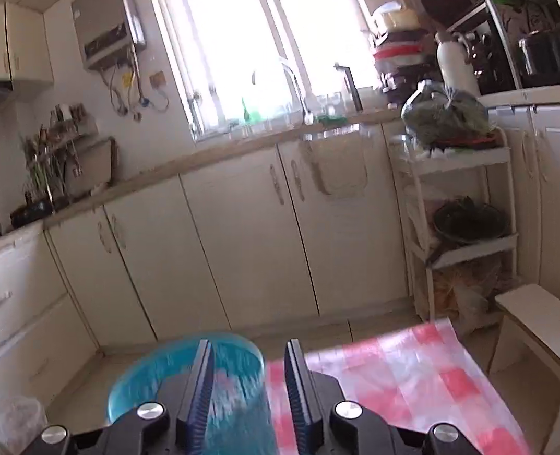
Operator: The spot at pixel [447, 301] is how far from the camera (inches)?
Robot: About 36.6 in.
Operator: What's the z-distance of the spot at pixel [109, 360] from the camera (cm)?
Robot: About 135.6 cm.
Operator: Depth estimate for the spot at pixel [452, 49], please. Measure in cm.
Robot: About 95.9 cm.
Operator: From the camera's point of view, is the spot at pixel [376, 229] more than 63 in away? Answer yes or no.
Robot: No.
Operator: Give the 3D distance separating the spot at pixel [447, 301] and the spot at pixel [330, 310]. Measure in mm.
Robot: About 478 mm.
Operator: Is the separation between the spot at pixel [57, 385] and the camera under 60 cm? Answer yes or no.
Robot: No.
